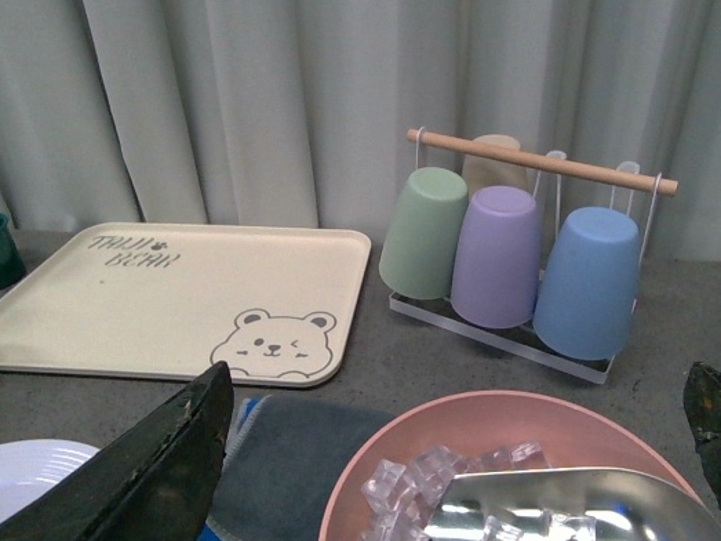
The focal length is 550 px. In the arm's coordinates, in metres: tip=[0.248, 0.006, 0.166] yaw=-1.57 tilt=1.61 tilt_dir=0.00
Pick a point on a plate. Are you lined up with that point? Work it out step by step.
Plate: at (6, 476)
Where the gripper would land if lowered straight down: below the picture
Error right in the picture ~ -0.299 m
Error up in the picture ~ 0.189 m
Picture right, in the arm's axes = (cos(yaw), sin(yaw)) = (cos(-1.57), sin(-1.57)) = (0.001, -1.000)
Picture up, in the arm's axes = (-sin(yaw), cos(yaw)) = (1.000, 0.001)
Move = error right * picture right + error up * picture up = -0.299 * (0.001, -1.000) + 0.189 * (1.000, 0.001) = (0.189, 0.299) m
New position = tip + move = (0.248, 0.006) + (0.189, 0.299) = (0.437, 0.305) m
Length of the move = sqrt(0.189**2 + 0.299**2) = 0.354 m
Lined up (within 0.02 m)? 0.354 >= 0.02, so no
